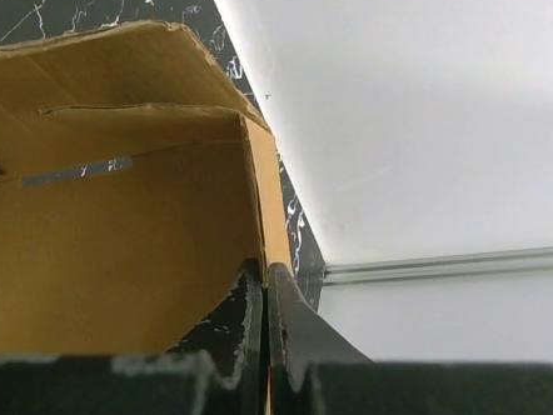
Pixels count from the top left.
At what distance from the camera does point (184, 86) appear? 13.5 centimeters
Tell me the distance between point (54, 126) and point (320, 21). 48.8 centimeters
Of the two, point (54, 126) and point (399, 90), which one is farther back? point (399, 90)
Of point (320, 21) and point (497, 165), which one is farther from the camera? point (497, 165)
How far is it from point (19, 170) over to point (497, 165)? 63.5 centimeters
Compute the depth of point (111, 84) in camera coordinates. 13.3 centimeters
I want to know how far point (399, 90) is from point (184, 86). 53.6 centimeters
